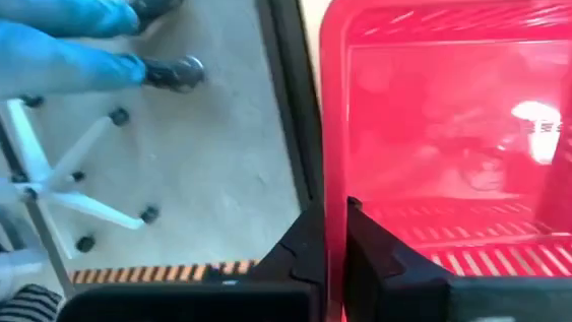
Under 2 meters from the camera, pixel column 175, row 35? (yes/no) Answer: yes
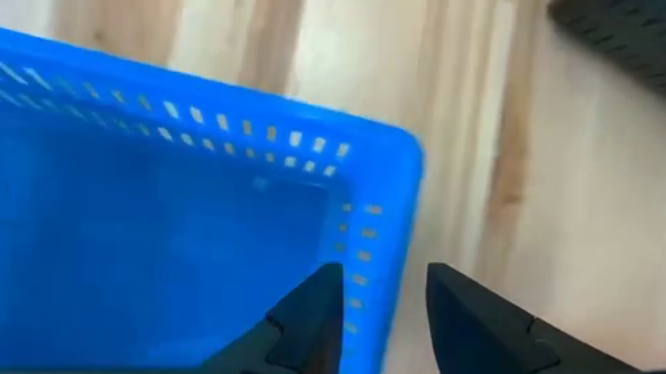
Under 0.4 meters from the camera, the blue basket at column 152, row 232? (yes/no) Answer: yes
